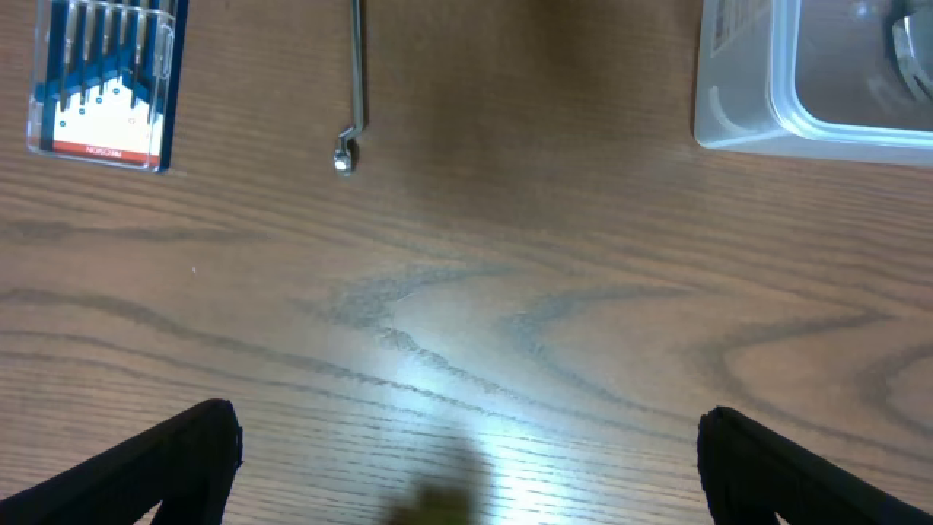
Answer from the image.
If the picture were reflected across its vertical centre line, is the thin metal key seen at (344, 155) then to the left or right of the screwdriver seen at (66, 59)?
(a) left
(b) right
a
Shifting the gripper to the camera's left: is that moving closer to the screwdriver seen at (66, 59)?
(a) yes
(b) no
a
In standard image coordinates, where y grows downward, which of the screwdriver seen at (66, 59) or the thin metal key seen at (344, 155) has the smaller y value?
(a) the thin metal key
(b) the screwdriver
b
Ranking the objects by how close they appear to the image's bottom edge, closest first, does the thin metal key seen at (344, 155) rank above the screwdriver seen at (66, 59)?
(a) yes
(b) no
a
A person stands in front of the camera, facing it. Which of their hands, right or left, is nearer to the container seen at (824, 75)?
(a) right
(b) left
b
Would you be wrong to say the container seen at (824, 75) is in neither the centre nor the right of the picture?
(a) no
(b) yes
b
